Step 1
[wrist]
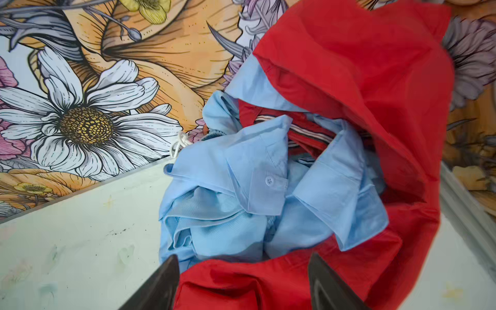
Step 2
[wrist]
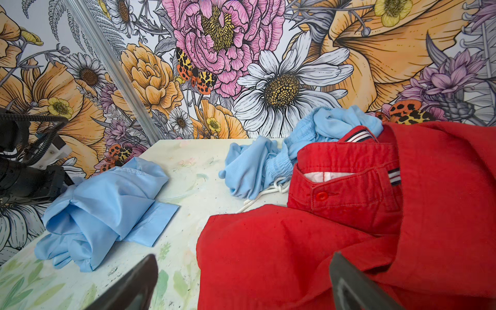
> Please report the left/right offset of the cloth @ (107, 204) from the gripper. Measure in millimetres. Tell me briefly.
287mm to the left to line up with the cloth @ (107, 204).
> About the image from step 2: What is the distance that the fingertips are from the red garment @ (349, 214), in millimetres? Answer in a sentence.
That's about 197mm.
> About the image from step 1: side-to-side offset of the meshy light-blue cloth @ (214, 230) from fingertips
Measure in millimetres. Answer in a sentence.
It comes to 34mm to the left.
